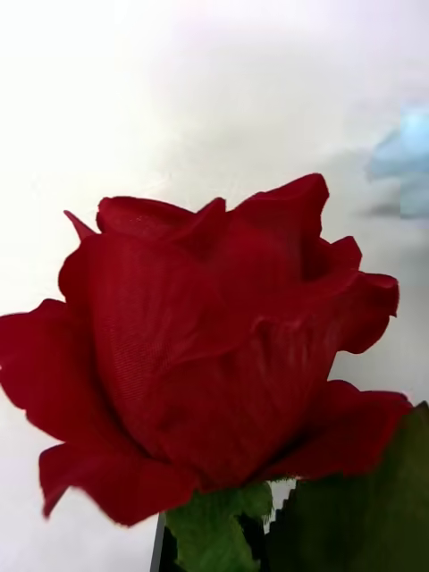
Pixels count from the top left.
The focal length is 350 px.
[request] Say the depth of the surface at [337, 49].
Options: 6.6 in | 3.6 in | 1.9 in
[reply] 6.6 in
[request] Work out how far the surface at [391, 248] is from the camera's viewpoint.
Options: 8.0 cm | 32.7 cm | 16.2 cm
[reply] 16.2 cm
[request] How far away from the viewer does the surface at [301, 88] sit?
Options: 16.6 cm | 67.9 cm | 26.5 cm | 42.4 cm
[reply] 16.6 cm
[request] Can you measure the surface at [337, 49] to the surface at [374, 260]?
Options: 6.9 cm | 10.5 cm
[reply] 10.5 cm
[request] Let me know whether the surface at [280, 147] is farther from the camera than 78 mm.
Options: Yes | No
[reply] Yes
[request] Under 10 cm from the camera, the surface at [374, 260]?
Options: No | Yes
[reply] No
